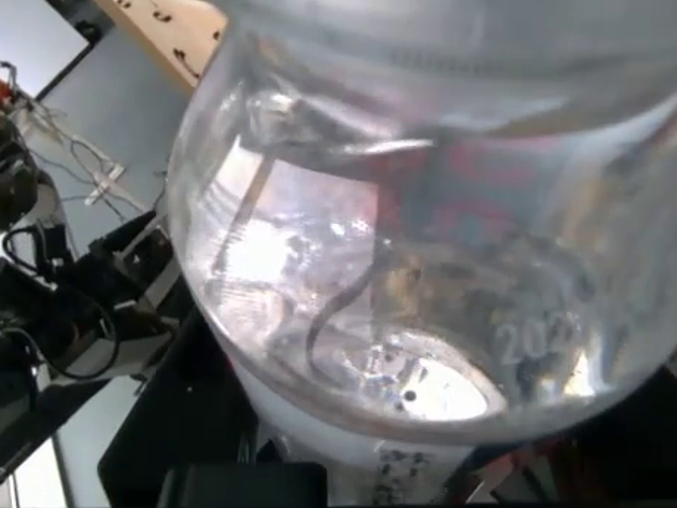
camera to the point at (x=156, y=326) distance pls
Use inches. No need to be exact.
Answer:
It's 26 inches away.
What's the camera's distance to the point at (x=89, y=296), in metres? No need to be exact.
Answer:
Somewhere near 0.63 metres.
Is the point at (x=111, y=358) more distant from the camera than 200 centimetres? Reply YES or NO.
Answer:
NO
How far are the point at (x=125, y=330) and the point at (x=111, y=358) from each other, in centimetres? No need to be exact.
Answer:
Best guess: 4 centimetres.
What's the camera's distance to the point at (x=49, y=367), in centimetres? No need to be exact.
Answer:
Around 59 centimetres.
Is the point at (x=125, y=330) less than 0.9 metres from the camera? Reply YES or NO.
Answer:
YES
